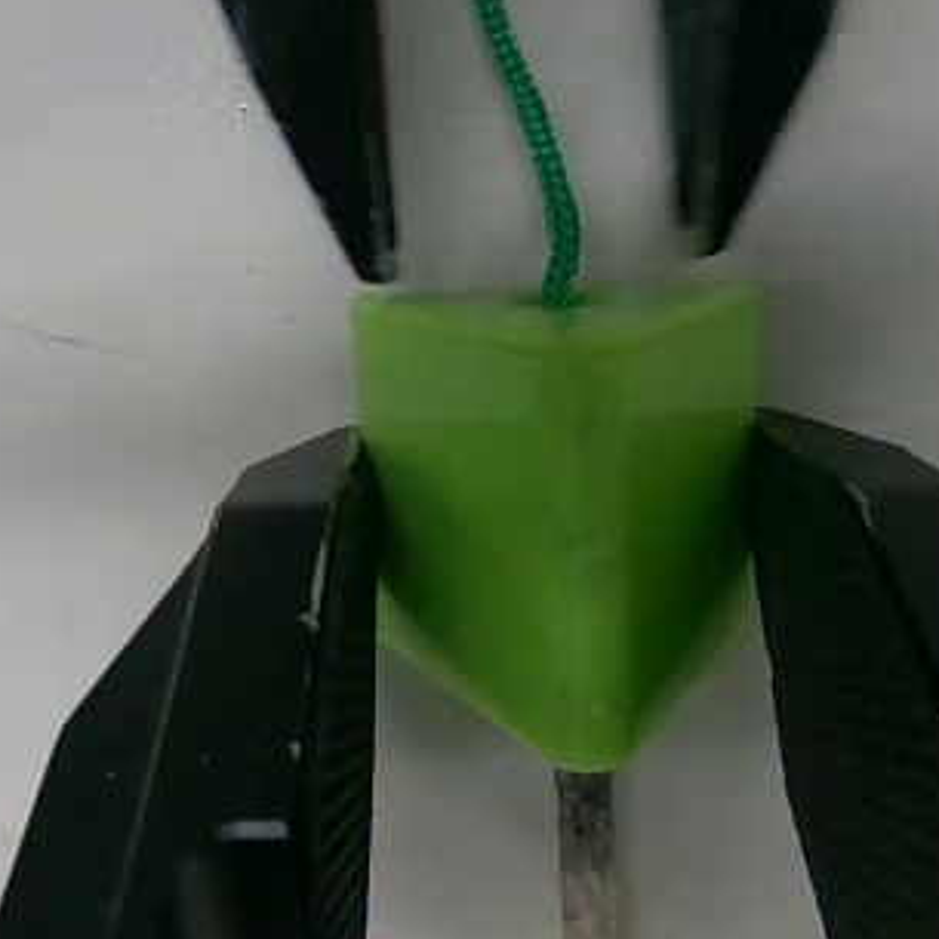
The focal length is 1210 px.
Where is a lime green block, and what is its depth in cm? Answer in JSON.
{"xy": [555, 454], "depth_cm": 7.8}
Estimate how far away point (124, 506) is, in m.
0.106
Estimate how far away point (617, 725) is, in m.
0.082
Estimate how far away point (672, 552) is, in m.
0.086
